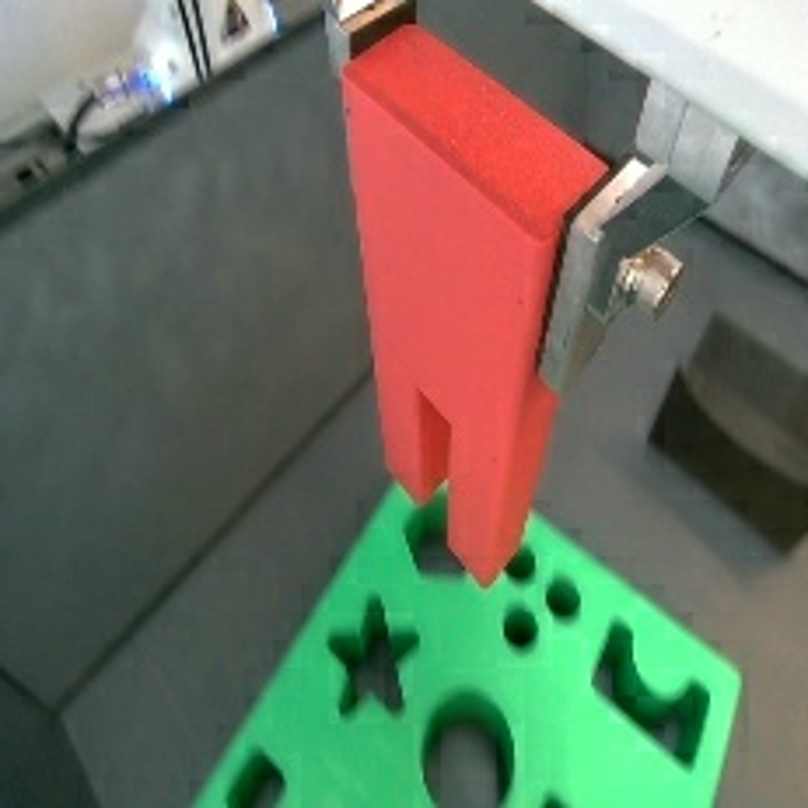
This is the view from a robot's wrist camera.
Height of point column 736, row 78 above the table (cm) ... 35.5
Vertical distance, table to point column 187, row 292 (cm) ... 10.1
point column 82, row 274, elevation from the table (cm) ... 13.4
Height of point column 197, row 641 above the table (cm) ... 0.0
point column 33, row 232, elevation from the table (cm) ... 15.8
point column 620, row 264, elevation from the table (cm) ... 31.5
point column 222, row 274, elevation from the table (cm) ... 9.7
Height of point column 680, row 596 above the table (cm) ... 0.0
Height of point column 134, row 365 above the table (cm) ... 9.0
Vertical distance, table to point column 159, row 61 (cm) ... 9.0
